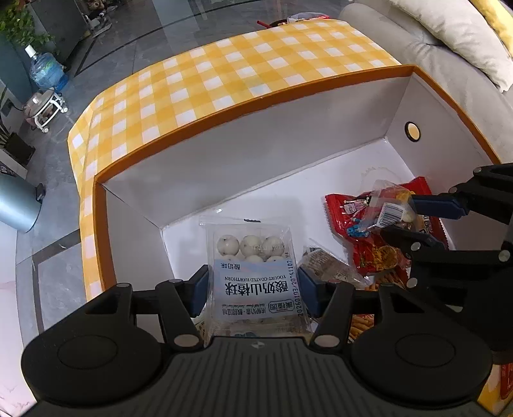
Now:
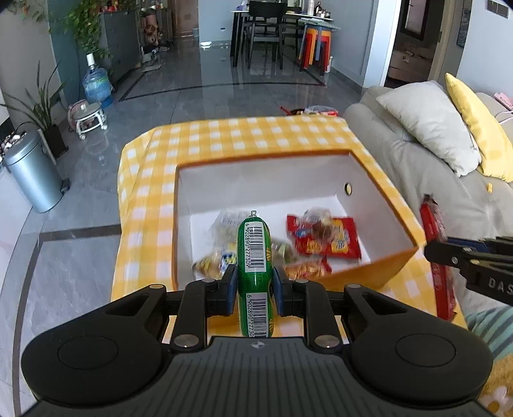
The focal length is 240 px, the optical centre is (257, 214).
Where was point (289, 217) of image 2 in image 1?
[330, 197]
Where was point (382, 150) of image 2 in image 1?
[405, 57]
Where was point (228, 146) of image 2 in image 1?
[196, 88]
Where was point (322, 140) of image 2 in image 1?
[334, 52]
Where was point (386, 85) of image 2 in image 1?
out of view
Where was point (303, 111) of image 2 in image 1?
[285, 21]
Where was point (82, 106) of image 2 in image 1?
[35, 100]
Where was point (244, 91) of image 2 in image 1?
[209, 19]
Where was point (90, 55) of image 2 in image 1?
[28, 47]
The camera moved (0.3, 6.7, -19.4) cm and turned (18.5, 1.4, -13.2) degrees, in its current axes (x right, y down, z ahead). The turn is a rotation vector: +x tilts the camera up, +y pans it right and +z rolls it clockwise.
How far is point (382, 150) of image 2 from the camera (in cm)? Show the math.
In image 1: (405, 57)
Lens distortion: too large to triangulate
Depth by eye ≈ 71.8 cm
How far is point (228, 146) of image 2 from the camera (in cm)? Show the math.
In image 1: (196, 88)
Lens distortion: too large to triangulate
Depth by eye ≈ 57.0 cm
